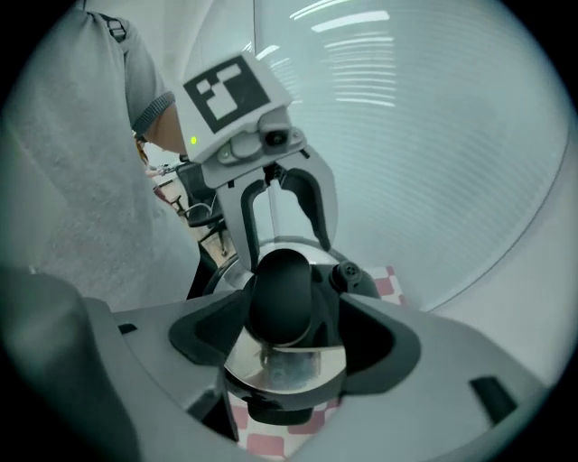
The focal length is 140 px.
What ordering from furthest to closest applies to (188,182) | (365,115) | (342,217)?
(188,182), (342,217), (365,115)

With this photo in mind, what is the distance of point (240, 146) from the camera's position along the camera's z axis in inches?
4.54

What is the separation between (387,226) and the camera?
1.332 feet

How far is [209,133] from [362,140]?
41.7 centimetres

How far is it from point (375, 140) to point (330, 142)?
0.158 metres

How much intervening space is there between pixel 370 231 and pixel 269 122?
49.8 centimetres

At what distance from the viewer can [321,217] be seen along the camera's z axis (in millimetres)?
136

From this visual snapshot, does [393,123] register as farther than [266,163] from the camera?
Yes

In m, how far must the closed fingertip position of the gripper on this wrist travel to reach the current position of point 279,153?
0.130

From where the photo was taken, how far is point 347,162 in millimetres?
415

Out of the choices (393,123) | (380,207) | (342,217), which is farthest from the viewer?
(342,217)

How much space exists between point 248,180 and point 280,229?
0.909m

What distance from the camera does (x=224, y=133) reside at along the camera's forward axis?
103 millimetres

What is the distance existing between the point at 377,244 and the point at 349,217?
154 mm

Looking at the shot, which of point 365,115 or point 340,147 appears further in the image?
point 340,147

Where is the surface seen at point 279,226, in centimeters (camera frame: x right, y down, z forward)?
(-7.6, -1.9, 102.3)

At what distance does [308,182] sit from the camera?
0.452 feet

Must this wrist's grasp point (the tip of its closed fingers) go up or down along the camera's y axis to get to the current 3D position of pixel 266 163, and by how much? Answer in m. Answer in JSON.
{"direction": "up", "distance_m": 0.118}

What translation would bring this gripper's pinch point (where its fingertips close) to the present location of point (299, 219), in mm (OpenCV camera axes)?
(64, -104, 681)

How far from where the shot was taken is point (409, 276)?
1.319ft

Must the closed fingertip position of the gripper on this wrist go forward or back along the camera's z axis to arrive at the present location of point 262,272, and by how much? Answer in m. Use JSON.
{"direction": "forward", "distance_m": 0.029}

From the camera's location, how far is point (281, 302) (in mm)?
118

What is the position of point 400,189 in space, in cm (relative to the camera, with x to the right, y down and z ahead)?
(32.1, -11.5, 32.3)

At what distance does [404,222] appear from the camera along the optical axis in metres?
0.355

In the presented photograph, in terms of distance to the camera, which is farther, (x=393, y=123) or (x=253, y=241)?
(x=393, y=123)

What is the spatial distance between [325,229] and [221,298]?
110 mm

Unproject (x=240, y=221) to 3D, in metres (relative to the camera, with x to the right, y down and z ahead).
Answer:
(-0.048, -0.007, 0.129)
